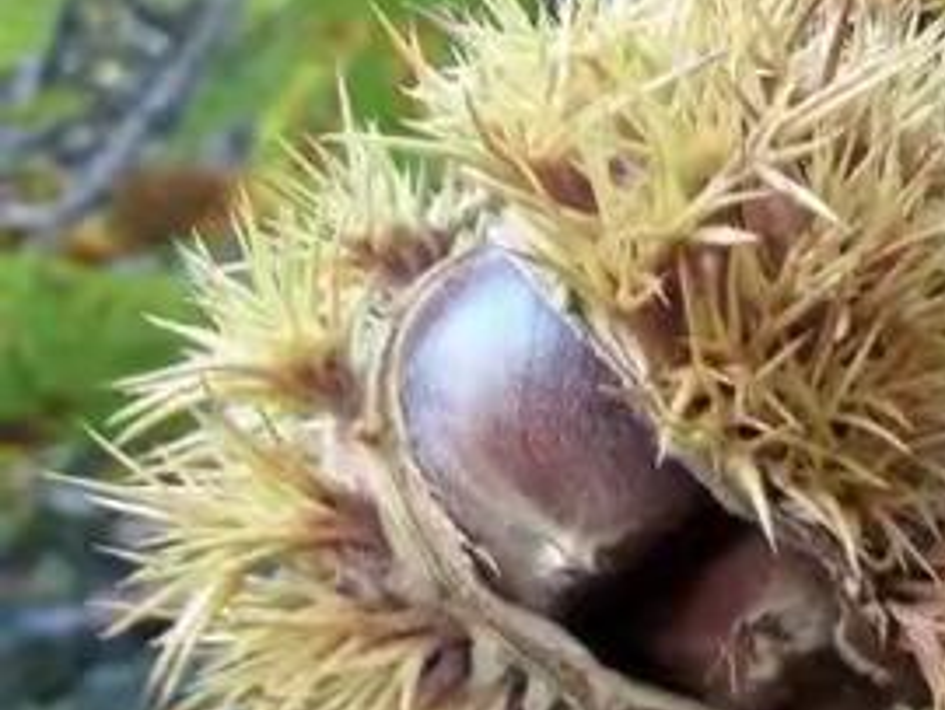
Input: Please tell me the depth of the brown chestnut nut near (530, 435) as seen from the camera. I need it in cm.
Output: Roughly 28.4 cm.
